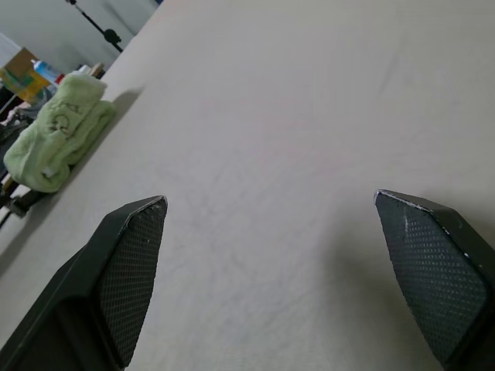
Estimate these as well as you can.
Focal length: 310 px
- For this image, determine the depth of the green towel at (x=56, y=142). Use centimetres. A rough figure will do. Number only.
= 36
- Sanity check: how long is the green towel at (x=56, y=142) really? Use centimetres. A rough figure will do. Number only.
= 16
